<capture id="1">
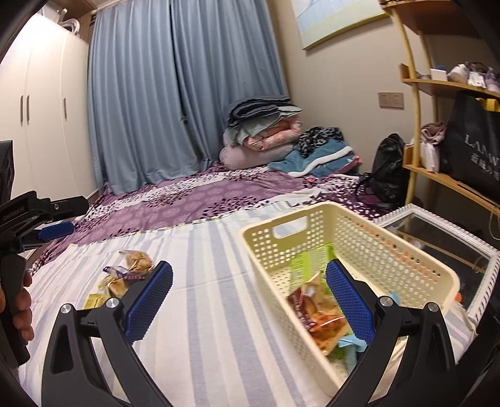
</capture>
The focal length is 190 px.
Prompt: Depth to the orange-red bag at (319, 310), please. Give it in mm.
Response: Approx. 198 mm

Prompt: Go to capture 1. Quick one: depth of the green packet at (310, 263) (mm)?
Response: Approx. 278 mm

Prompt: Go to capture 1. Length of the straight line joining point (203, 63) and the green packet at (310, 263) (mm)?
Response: Approx. 1706 mm

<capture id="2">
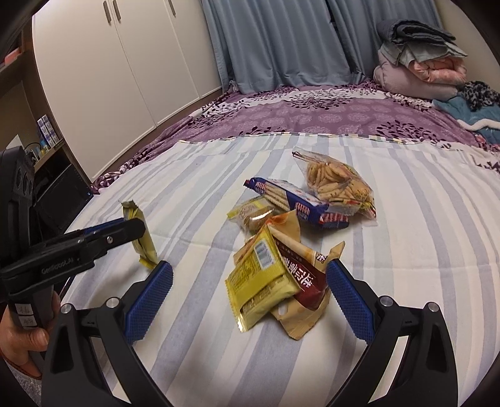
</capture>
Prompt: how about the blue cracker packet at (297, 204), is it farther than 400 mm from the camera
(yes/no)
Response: No

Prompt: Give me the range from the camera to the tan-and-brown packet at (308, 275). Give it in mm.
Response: Approx. 120 mm

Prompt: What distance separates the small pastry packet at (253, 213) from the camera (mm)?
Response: Approx. 206 mm

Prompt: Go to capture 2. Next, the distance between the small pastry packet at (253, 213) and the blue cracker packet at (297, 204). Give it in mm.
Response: Approx. 50 mm

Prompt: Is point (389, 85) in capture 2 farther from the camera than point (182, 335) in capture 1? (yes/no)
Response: Yes

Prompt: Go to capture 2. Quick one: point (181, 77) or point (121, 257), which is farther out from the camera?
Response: Point (181, 77)

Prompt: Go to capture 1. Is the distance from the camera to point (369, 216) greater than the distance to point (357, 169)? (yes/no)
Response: No

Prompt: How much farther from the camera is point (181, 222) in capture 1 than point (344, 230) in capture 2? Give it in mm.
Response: 622 mm

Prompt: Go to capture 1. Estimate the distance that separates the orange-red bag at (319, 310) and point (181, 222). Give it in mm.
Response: Approx. 716 mm

